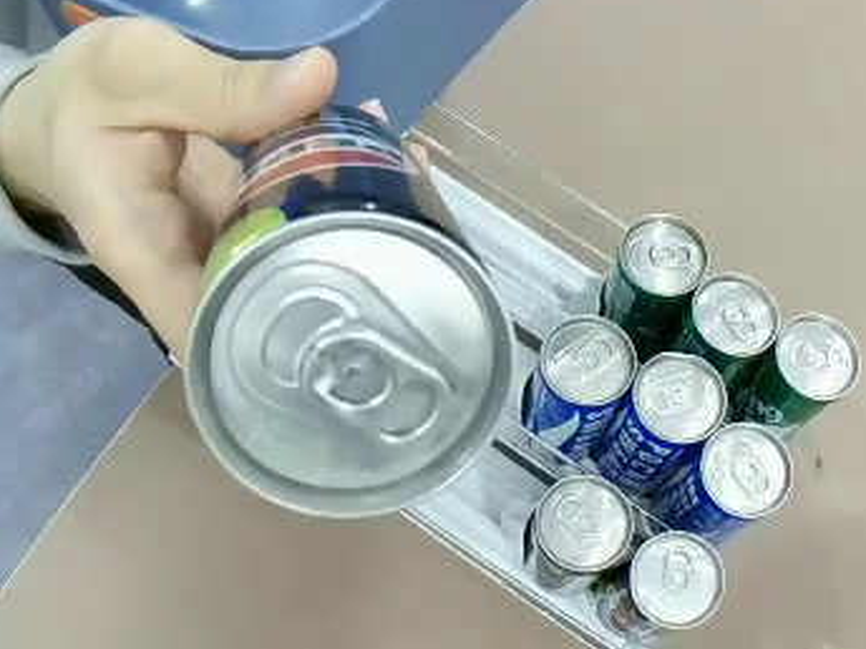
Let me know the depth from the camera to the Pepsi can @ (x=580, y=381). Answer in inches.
18.8 inches.
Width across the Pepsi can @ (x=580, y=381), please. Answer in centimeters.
4.9 centimeters.
